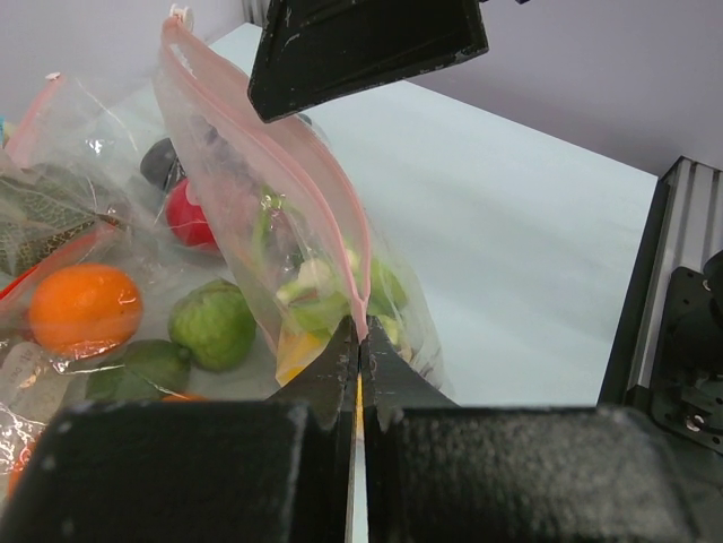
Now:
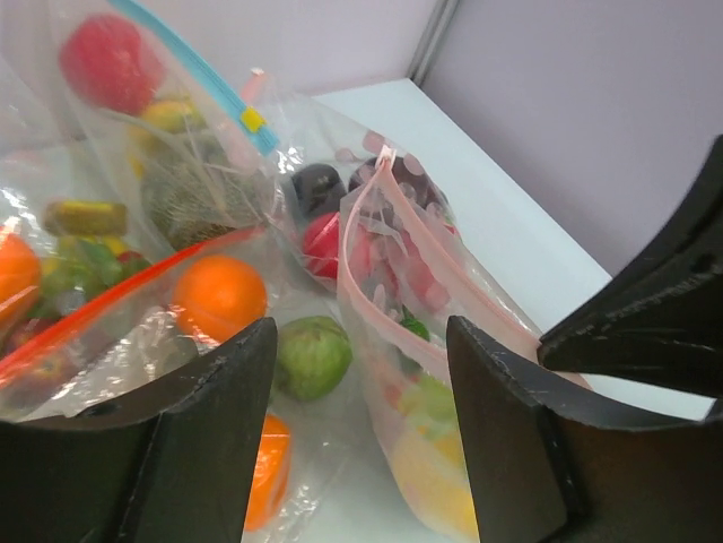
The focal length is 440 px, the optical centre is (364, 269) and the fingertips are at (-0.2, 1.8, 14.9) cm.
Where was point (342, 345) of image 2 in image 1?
[232, 298]
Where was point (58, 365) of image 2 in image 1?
out of view
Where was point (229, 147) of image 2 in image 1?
out of view
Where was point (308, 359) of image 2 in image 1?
[199, 325]
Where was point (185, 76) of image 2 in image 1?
out of view
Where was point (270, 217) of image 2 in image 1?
[101, 209]
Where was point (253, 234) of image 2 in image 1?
[100, 233]
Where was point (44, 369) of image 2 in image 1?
out of view
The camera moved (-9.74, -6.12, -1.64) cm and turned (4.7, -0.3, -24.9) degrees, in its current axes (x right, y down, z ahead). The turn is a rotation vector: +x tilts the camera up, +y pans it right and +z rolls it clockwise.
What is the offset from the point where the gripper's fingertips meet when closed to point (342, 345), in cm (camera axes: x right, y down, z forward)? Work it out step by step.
Match in image 1: (232, 298)
Lens distortion: small
Without the rotation = (232, 298) rotated by (-4.7, 0.3, 24.9) degrees = (226, 275)
Disparity in x = 226 - 342 = -116 px
Pixels from centre = 226 - 364 = -138 px
Depth = (focal length * move right - pixels from centre * move ahead) / disparity = (440 * (-9.74) - (-138) * (-1.64)) / (-116) = (-4285.6 - 226.32) / (-116) = -4511.92 / (-116) = 38.9 cm
Right of the camera = (x - centre x) * depth / focal length = (342 - 364) * 38.9 / 440 = -1.9 cm
Down from the camera = (y - centre y) * depth / focal length = (345 - 269) * 38.9 / 440 = 6.7 cm
From the fingertips = (right, down, depth) - fingertips = (-1.9, 6.7, 38.9) - (-0.2, 1.8, 14.9) = (-1.7, 4.9, 24.0) cm
Between the fingers? no
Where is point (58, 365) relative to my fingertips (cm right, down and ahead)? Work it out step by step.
Match in image 1: out of view, so can't triangulate
Depth: about 26.7 cm
Right of the camera: about -18.9 cm
Down from the camera: about 6.0 cm
From the fingertips = (right, down, depth) - fingertips = (-18.9, 6.0, 26.7) - (-0.2, 1.8, 14.9) = (-18.7, 4.2, 11.8) cm
Between the fingers? no
